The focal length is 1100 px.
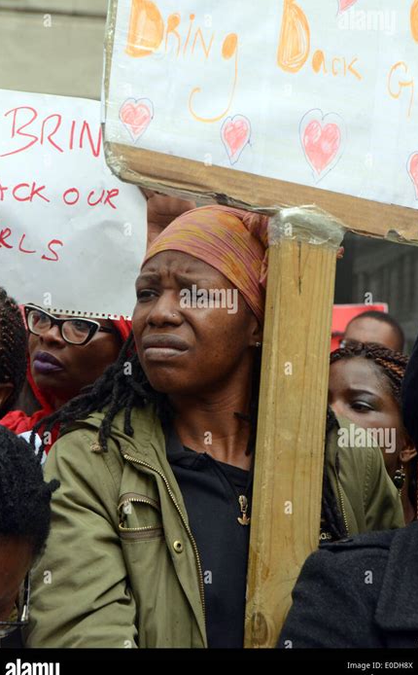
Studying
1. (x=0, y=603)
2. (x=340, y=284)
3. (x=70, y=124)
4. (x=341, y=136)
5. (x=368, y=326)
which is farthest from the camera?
(x=340, y=284)

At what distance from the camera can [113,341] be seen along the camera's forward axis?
292 cm

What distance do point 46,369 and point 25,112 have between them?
0.66m

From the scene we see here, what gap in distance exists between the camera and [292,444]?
2.13 m

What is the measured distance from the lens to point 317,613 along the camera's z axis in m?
2.01

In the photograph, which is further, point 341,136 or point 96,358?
point 96,358

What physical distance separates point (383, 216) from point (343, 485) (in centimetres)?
58

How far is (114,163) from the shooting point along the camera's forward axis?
6.56 ft

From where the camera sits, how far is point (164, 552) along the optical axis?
6.89 ft

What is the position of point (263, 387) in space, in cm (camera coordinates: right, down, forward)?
(11, 10, 214)

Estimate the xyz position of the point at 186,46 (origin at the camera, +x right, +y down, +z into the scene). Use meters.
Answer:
(-0.04, -0.56, 2.09)

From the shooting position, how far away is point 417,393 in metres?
2.15

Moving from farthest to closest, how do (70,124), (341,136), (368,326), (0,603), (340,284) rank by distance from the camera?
(340,284)
(368,326)
(70,124)
(341,136)
(0,603)

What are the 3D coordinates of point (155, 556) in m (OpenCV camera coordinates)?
(-0.10, 0.42, 2.09)

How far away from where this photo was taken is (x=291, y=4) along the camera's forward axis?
2188mm

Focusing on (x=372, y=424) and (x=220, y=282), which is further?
(x=372, y=424)

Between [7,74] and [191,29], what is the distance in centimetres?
286

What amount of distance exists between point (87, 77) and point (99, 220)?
227 centimetres

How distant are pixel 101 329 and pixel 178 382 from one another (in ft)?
2.30

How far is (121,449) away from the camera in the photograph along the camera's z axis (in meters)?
2.18

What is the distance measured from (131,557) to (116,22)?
100 cm

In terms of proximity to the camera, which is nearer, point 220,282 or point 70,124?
point 220,282

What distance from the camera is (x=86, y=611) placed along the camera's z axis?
6.51 ft
